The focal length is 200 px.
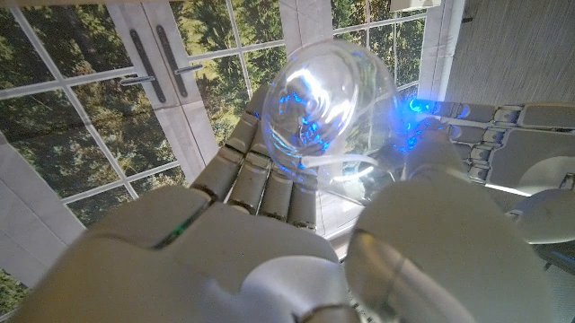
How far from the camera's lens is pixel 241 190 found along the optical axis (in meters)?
0.10

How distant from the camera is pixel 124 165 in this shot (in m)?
0.45

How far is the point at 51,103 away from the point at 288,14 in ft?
1.66

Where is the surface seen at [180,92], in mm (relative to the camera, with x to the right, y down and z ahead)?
(-245, -156, 445)

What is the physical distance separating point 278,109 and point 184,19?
43.1 centimetres

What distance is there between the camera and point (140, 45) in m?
0.39

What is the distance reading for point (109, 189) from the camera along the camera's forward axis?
455mm

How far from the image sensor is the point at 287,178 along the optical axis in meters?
0.12

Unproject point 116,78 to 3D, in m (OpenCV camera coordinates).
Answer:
(-0.339, -0.162, 0.390)

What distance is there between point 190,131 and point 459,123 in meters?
0.51

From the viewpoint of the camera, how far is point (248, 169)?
112 millimetres

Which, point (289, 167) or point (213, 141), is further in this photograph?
point (213, 141)

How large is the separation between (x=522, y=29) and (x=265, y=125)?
6.161ft

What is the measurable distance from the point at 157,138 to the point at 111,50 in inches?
6.54

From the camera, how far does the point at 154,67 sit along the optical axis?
410 millimetres

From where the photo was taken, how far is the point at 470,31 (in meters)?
1.35

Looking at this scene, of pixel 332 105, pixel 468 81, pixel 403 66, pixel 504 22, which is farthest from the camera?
pixel 468 81

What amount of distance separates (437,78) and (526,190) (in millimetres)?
708

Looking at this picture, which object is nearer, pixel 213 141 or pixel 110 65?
pixel 110 65

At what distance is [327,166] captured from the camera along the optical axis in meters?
0.12

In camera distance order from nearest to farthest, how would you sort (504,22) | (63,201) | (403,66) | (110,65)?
(110,65)
(63,201)
(403,66)
(504,22)

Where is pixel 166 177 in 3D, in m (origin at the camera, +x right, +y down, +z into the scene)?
(-0.309, 0.019, 0.499)

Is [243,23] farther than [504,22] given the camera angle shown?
No
